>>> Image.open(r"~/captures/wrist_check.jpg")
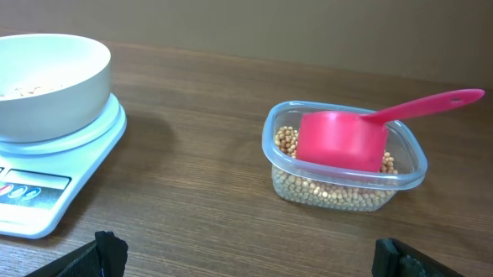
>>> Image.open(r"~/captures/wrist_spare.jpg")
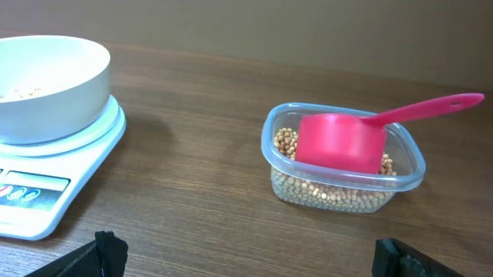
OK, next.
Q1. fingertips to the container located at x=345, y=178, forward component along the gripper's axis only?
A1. 0.138 m

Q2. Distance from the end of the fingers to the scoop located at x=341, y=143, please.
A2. 0.175 m

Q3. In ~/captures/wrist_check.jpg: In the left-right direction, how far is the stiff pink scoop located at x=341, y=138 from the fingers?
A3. right by 0.080 m

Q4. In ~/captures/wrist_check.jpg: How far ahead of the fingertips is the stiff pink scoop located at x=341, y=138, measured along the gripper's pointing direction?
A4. 0.154 m

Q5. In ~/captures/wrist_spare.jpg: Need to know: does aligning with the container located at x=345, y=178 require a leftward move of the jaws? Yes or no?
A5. no

